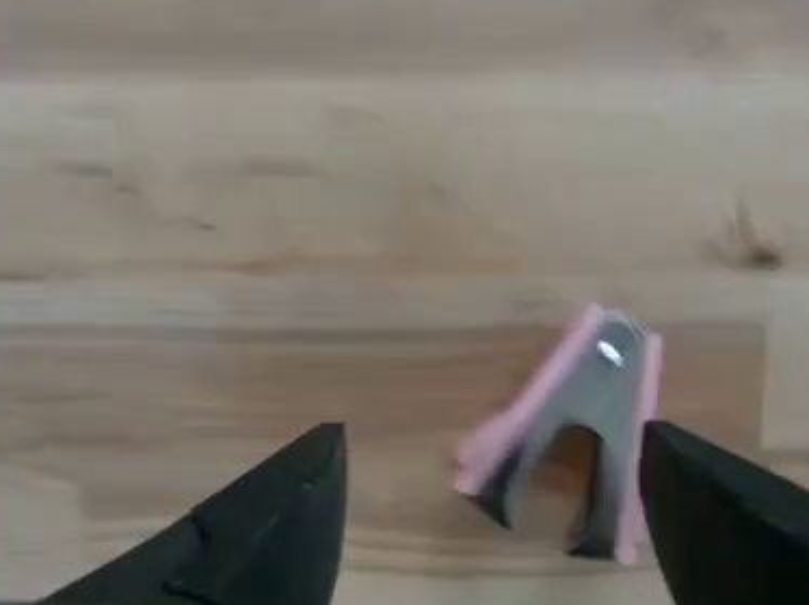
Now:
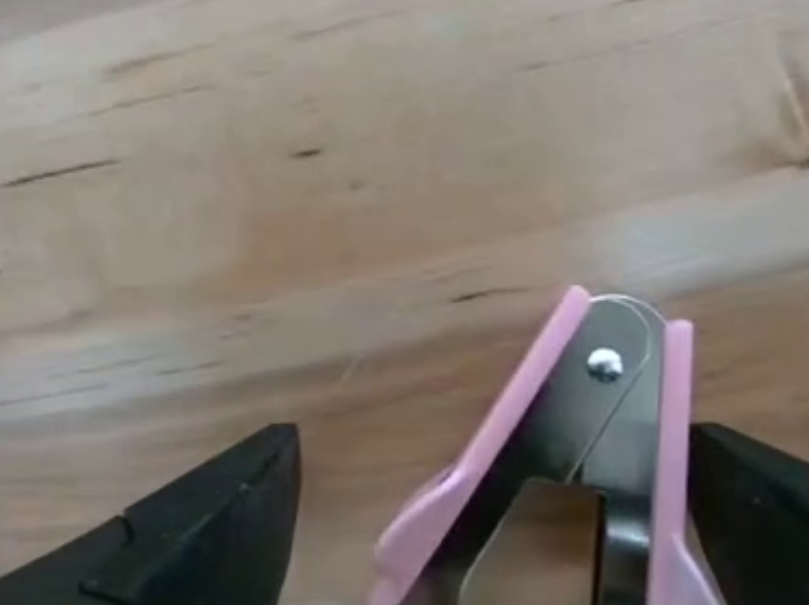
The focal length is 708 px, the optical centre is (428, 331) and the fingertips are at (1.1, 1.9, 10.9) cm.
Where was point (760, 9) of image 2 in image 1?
[727, 166]
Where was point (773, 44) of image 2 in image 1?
[732, 188]
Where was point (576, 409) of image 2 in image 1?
[582, 380]
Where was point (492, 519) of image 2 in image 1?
[532, 445]
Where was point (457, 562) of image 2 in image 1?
[508, 469]
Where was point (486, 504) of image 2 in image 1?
[530, 436]
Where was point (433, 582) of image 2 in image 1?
[495, 479]
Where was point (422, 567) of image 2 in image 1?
[490, 471]
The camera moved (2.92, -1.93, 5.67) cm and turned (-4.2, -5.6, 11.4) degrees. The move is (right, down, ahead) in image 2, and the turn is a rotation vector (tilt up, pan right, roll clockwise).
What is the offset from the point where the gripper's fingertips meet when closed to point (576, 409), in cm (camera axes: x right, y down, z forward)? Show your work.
Same point in image 1: (582, 380)
Lens distortion: small
Without the rotation = (582, 380) rotated by (4.2, 5.6, -11.4) degrees = (657, 290)
Parallax in y = 290 − 409 = -119 px
Pixels from centre = 290 − 331 = -41 px
Depth = (focal length × move down − pixels from centre × move ahead) ÷ parallax = (708 × (-1.93) − (-41) × 5.67) ÷ (-119) = (-1366.44 − (-232.47)) ÷ (-119) = -1133.97 ÷ (-119) = 9.5 cm
Right of the camera = (x − centre x) × depth ÷ focal length = (576 − 428) × 9.5 ÷ 708 = 2.0 cm
Down from the camera = (y − centre y) × depth ÷ focal length = (409 − 331) × 9.5 ÷ 708 = 1.0 cm
From the fingertips = (right, down, depth) − fingertips = (2.0, 1.0, 9.5) − (1.1, 1.9, 10.9) = (0.9, -0.9, -1.4) cm
Between the fingers? maybe
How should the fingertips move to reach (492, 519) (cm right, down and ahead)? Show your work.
Same point in image 1: (532, 445)
Lens distortion: small
Without the rotation = (532, 445) rotated by (4.2, 5.6, -11.4) degrees = (618, 364)
Parallax in y = 364 − 519 = -155 px
Pixels from centre = 364 − 331 = 33 px
Depth = (focal length × move down − pixels from centre × move ahead) ÷ parallax = (708 × (-1.93) − 33 × 5.67) ÷ (-155) = (-1366.44 − 187.11) ÷ (-155) = -1553.55 ÷ (-155) = 10.0 cm
Right of the camera = (x − centre x) × depth ÷ focal length = (492 − 428) × 10.0 ÷ 708 = 0.9 cm
Down from the camera = (y − centre y) × depth ÷ focal length = (519 − 331) × 10.0 ÷ 708 = 2.7 cm
From the fingertips = (right, down, depth) − fingertips = (0.9, 2.7, 10.0) − (1.1, 1.9, 10.9) = (-0.2, 0.8, -0.9) cm
Between the fingers? yes
